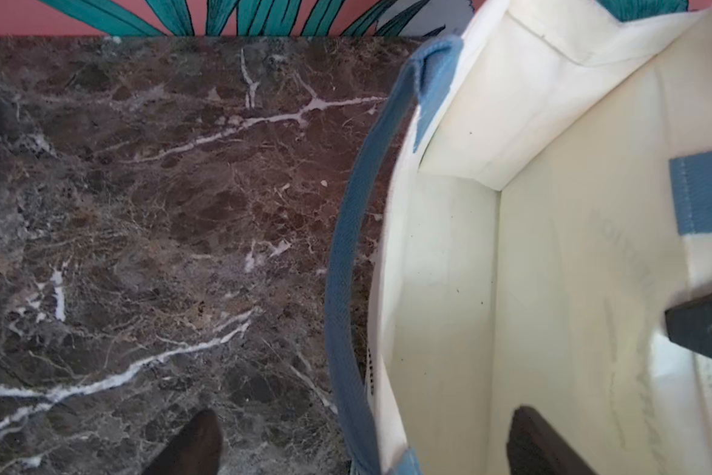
Q1. What is the Euclidean distance from the gripper fingertips to the blue strap handle at [428, 70]? Round it. Use a full sentence.
A1. The distance separating the blue strap handle at [428, 70] from the fingertips is 13 cm.

